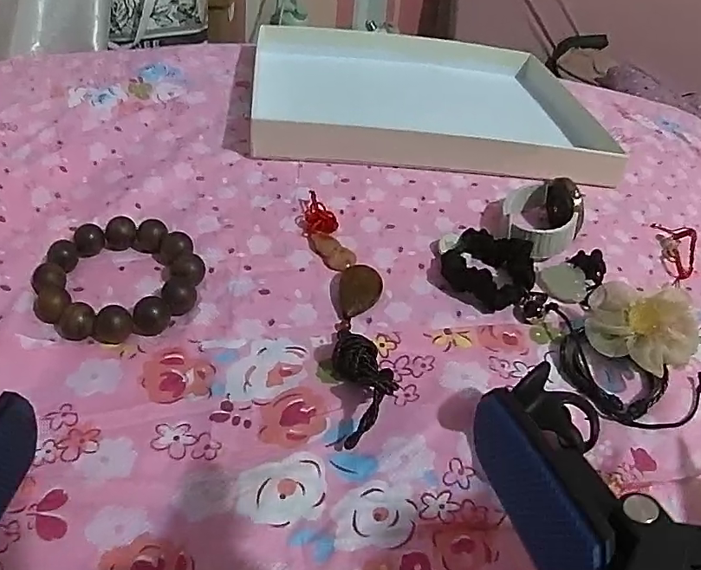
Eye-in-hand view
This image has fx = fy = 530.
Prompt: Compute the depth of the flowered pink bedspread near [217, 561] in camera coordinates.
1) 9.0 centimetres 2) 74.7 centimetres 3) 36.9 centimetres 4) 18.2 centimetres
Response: 4

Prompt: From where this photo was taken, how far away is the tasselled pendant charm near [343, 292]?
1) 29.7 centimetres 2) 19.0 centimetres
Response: 1

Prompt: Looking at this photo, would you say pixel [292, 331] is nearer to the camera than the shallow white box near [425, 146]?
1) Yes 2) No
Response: 1

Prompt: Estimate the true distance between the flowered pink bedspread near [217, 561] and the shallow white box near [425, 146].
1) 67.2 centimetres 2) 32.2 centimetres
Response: 2

